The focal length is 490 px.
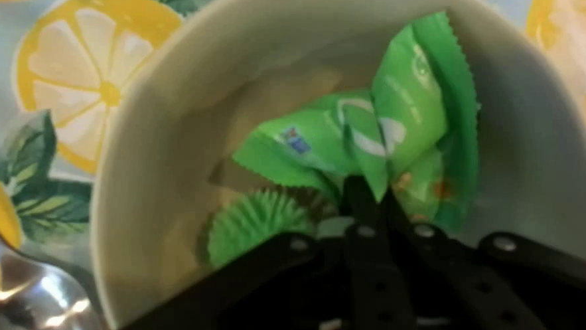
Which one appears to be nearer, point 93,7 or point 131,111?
point 131,111

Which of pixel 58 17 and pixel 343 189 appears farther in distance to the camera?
pixel 58 17

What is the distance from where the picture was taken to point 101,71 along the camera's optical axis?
0.633 feet

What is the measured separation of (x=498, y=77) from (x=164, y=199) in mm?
117

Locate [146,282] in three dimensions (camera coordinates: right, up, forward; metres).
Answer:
(-0.044, -0.035, 0.145)

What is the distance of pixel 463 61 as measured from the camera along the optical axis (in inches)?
5.82

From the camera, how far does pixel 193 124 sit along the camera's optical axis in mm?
168

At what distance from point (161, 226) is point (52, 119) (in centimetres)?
7.2

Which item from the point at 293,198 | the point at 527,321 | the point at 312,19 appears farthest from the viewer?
the point at 293,198

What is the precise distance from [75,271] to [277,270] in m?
0.119

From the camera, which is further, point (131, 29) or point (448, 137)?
point (131, 29)

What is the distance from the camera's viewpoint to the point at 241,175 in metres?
0.193

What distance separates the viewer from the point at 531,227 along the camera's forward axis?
167mm

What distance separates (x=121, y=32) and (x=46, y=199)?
0.073 metres

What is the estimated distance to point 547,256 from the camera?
0.117 metres

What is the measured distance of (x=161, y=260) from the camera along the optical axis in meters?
0.159

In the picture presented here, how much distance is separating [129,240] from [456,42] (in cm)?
11.3

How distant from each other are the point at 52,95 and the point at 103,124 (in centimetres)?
2.3

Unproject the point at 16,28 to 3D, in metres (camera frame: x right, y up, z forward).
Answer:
(-0.110, 0.054, 0.191)

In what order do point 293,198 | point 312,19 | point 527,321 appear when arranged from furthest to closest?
point 293,198 > point 312,19 > point 527,321

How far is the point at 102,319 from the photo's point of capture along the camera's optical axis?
18.7 centimetres

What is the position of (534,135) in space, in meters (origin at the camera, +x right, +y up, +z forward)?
(0.079, 0.010, 0.161)

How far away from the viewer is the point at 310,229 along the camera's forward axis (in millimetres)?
178
